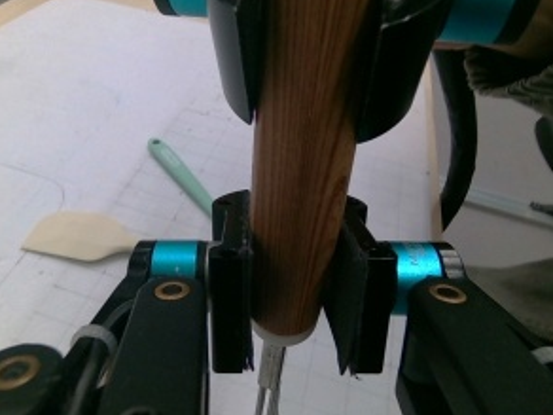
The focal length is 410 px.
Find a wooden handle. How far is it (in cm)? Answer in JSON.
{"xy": [303, 158], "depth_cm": 7.5}
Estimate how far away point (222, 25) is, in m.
0.07
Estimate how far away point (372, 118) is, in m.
0.07
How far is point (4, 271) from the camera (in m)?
0.26
